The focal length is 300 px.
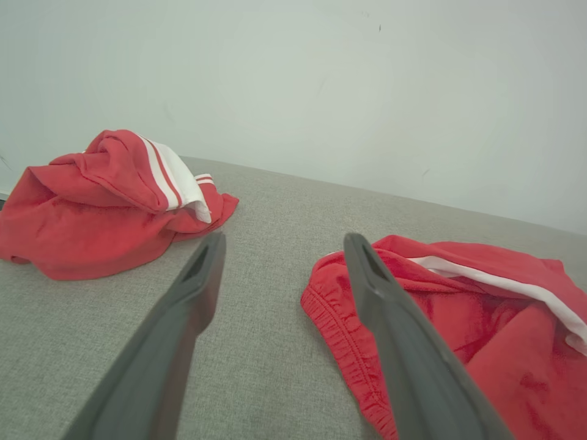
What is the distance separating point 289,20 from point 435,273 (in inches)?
19.74

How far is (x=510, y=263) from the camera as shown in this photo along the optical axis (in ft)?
0.894

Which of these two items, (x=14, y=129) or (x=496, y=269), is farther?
(x=14, y=129)

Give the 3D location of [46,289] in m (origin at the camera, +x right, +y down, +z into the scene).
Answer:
(-0.196, 0.056, 0.221)

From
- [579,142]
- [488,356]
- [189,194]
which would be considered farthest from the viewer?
[579,142]

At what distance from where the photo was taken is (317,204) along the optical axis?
39.2 centimetres

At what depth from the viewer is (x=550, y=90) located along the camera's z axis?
1.860 ft

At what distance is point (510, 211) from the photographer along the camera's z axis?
69.4 cm

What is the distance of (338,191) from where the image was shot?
44.5cm

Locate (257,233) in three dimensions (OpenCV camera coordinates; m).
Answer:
(-0.038, 0.014, 0.314)

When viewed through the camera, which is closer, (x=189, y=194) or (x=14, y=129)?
(x=189, y=194)

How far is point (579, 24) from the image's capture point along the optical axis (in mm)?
514

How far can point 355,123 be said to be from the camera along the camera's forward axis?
612mm

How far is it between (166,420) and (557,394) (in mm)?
256

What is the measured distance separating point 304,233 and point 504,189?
22.24 inches

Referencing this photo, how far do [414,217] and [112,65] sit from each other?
0.643 metres

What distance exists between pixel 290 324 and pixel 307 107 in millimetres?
483

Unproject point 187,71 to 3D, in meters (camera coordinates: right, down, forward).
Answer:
(-0.214, -0.299, 0.578)

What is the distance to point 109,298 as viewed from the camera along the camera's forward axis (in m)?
0.223

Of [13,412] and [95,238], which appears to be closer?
[13,412]

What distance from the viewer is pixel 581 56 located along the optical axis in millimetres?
537

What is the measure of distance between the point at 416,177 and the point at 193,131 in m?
0.495

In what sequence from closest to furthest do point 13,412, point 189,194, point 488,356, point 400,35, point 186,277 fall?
point 186,277
point 13,412
point 488,356
point 189,194
point 400,35
